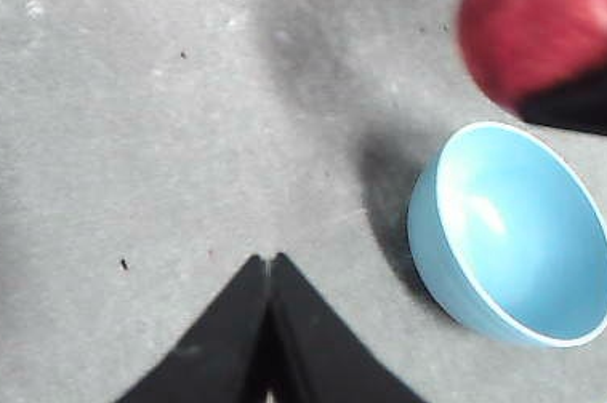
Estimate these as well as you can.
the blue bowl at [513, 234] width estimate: 11.3 cm.
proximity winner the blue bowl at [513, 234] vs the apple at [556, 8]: The apple.
